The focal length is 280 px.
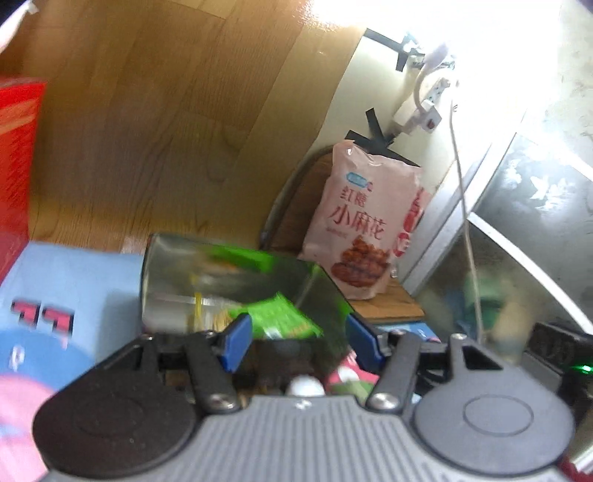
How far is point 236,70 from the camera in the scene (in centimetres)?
25.8

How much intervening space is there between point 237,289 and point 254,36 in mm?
298

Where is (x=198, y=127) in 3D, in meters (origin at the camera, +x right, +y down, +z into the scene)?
(-0.123, -0.150, 0.285)

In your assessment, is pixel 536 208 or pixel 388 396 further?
pixel 536 208

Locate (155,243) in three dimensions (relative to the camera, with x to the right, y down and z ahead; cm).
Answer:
(-13.8, -1.1, 23.1)

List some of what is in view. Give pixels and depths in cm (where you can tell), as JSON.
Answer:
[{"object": "green snack packet", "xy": [282, 319]}, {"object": "cartoon blanket", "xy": [67, 282], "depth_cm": 21.3}, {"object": "big pink snack bag", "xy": [367, 230], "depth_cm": 41.4}, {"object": "shiny metal bin", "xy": [163, 282]}, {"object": "white cable", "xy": [466, 225]}]

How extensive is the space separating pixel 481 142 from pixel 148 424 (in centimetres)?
74.8

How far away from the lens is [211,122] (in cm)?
28.8

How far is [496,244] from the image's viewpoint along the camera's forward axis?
53.4cm

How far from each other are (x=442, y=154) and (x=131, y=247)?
63.3 cm

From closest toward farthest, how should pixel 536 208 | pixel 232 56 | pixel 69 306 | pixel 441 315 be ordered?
pixel 69 306 < pixel 232 56 < pixel 536 208 < pixel 441 315

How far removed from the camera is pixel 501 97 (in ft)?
1.577

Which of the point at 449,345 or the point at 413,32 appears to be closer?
the point at 449,345

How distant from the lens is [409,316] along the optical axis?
1.649 ft

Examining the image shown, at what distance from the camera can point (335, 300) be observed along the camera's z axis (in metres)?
0.304

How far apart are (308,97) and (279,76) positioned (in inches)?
1.92

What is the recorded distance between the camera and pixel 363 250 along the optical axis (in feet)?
1.380

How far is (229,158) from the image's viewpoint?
33.2 centimetres
